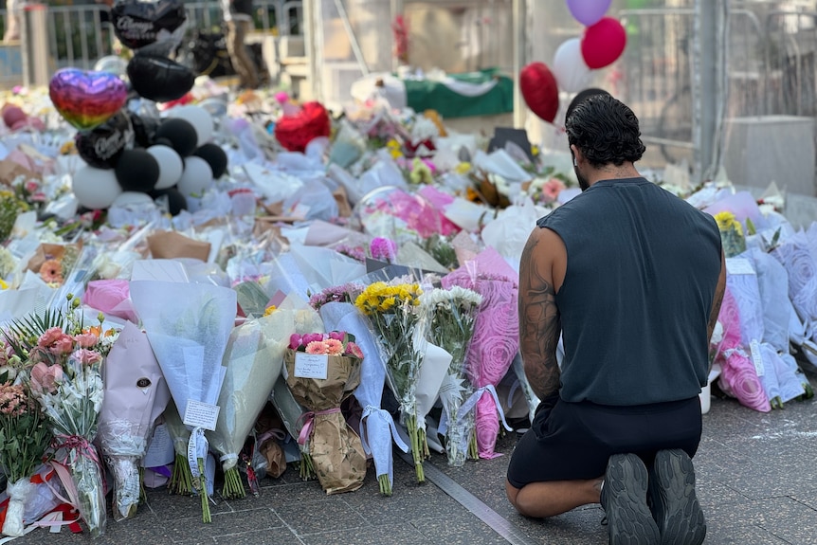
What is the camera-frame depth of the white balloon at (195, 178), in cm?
685.9
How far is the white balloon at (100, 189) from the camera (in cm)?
634.0
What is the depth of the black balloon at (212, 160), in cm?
727.3
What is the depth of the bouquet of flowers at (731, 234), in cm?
449.6
